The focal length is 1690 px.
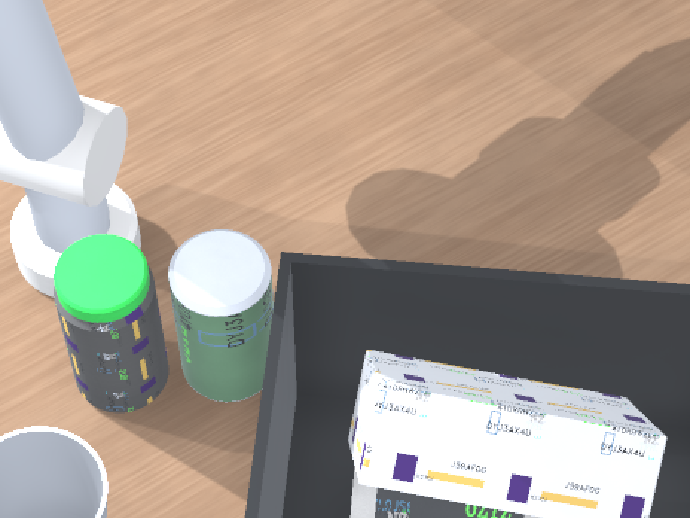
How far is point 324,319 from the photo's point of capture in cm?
107.4

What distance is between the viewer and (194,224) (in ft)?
4.079

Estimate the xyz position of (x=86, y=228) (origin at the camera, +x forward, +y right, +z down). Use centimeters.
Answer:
(116.8, -17.9, -2.1)

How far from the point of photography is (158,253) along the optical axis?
1.229 meters

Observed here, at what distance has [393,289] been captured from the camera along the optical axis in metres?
1.037

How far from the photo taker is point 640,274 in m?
1.221

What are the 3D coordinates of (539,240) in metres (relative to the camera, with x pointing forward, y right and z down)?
(1.236, 0.142, -0.014)

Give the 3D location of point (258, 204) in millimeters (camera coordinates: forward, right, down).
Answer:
(1253, -65, -40)

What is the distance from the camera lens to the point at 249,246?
3.564 ft

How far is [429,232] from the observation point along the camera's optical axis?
124.0 cm

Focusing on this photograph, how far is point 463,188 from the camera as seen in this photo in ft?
4.140

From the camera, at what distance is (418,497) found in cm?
104.7
